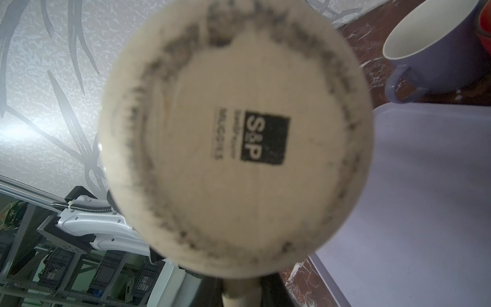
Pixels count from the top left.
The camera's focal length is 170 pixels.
- If only the right half of the picture were blacked out, would the lilac tray at column 408, row 253 be mostly blacked out too?
1: yes
2: no
- 1
- Compared with the left side of the image, does the right side show more or less of the lilac tray at column 408, row 253?
1: more
2: less
- 1
- Should the camera pan right to bring the handle at column 391, row 86 to the centre of the shot?
1: yes
2: no
- 1
